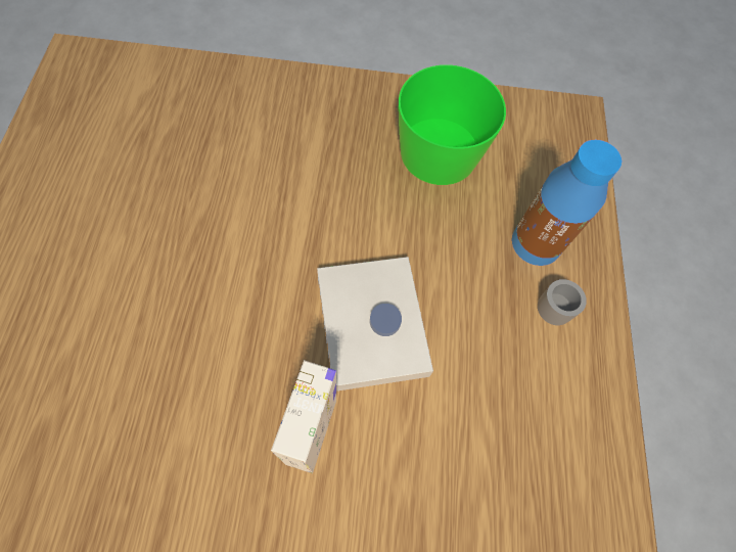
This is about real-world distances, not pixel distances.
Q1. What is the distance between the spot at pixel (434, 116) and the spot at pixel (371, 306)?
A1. About 0.216 m

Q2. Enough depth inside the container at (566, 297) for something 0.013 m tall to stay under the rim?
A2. Yes

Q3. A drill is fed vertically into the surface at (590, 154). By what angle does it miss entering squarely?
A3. About 0°

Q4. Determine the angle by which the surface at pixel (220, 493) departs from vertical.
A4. About 90°

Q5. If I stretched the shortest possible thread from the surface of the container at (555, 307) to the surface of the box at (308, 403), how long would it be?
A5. About 0.185 m

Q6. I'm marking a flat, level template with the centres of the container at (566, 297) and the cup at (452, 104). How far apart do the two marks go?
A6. About 0.184 m

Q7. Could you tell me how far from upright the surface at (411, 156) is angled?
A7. About 9°

